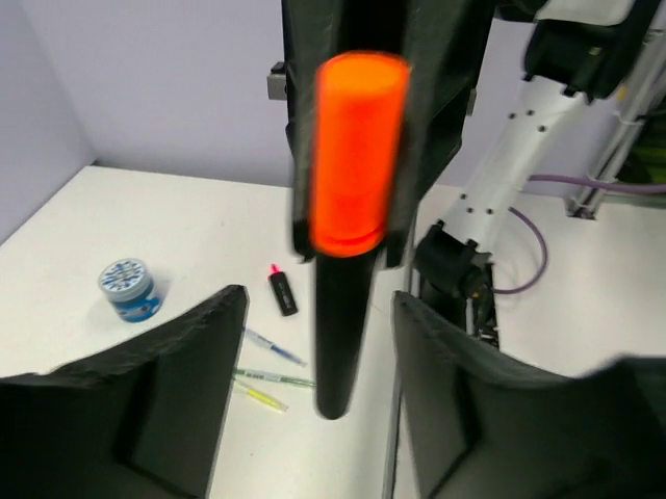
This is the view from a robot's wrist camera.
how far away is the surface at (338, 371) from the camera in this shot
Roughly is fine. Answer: 125 millimetres.
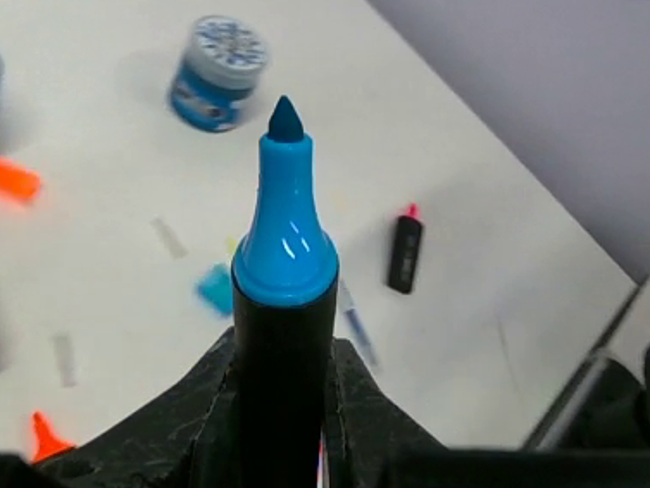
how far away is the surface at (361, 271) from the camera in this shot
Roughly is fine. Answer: 561 millimetres.
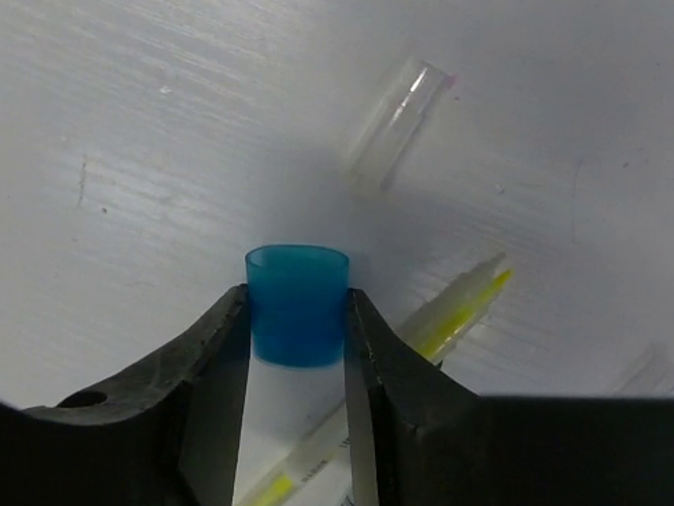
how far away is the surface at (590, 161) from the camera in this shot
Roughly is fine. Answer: 134 millimetres.
